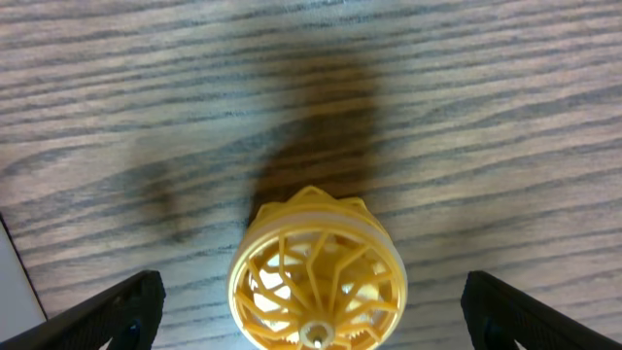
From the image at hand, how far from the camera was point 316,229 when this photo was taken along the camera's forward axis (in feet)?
0.27

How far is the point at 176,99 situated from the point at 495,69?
95mm

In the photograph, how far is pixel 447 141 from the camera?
99mm

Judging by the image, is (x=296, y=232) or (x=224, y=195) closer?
(x=296, y=232)

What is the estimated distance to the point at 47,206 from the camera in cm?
10.5

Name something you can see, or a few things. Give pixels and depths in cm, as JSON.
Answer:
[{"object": "yellow spoked wheel toy", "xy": [316, 267], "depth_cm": 8.3}]

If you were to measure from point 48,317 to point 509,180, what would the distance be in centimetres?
17.4

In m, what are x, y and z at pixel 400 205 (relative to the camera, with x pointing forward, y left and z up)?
(0.106, -0.031, -0.011)

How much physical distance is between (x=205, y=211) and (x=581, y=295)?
0.14 meters

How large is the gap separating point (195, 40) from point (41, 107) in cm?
5.2

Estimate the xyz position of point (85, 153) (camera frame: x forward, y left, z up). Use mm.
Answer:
(99, 71, 7)

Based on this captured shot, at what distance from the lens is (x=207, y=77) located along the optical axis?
0.09 metres

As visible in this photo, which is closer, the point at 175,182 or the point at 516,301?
the point at 516,301

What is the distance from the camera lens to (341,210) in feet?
0.29

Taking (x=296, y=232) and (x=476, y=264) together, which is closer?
(x=296, y=232)

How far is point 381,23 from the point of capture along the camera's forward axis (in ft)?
0.29

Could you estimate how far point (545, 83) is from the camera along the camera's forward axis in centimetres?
9.4

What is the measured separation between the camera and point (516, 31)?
0.09 m
